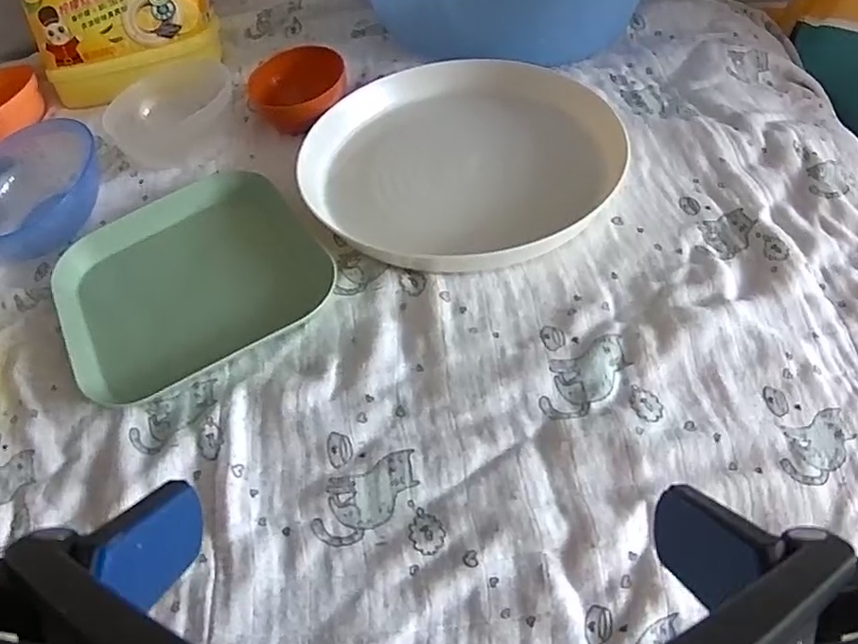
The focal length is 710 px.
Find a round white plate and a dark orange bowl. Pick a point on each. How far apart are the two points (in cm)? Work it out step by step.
Round white plate: pixel (464, 161), depth ≈ 41.1 cm
Dark orange bowl: pixel (298, 85), depth ≈ 46.1 cm
Difference across the image ≈ 12.9 cm
Depth difference = 46.1 − 41.1 = 5.0 cm
Distance = √(difference across the image² + depth difference²) = √(12.9² + 5.0²) = 13.8 cm
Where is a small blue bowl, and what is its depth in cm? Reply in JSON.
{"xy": [28, 187], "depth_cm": 42.6}
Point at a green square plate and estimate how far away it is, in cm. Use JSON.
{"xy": [194, 284], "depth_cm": 36.7}
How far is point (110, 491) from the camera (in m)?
0.284
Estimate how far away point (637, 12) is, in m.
0.516
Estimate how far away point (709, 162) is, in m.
0.391
